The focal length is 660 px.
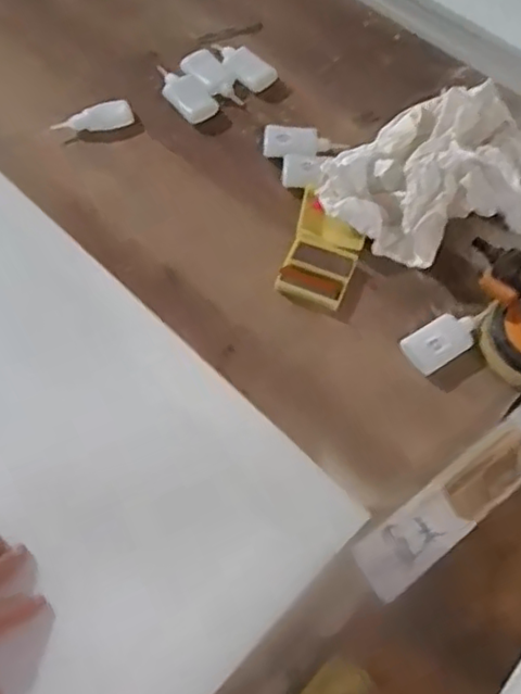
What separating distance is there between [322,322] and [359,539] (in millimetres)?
229

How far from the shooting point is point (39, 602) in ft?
1.805

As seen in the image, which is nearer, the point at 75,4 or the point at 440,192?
the point at 440,192

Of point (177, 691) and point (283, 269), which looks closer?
point (177, 691)

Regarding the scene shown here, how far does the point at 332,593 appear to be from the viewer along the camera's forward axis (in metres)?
0.556

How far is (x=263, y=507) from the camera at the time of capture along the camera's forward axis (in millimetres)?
601

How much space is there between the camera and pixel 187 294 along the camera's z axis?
722mm

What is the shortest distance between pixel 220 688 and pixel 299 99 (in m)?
0.695

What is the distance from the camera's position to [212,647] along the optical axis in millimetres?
547

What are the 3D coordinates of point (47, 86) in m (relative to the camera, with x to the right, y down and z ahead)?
(-0.289, -0.354, 0.901)

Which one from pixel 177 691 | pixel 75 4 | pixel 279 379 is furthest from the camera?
pixel 75 4

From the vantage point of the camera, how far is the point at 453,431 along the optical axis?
651 mm

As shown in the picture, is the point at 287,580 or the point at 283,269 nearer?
the point at 287,580

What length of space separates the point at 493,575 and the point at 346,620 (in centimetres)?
14.5

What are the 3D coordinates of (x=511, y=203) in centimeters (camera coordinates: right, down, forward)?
(28.5, -16.3, 74.1)

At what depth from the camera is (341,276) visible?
0.728 metres

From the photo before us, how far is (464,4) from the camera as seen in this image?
3.851ft

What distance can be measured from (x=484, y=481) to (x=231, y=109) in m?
0.567

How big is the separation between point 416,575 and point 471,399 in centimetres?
18.6

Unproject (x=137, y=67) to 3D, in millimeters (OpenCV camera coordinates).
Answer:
(-172, -389, 921)

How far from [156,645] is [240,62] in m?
0.699

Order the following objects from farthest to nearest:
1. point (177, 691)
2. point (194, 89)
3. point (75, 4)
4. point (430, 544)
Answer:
point (75, 4) → point (194, 89) → point (430, 544) → point (177, 691)

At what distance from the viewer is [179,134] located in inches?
33.49
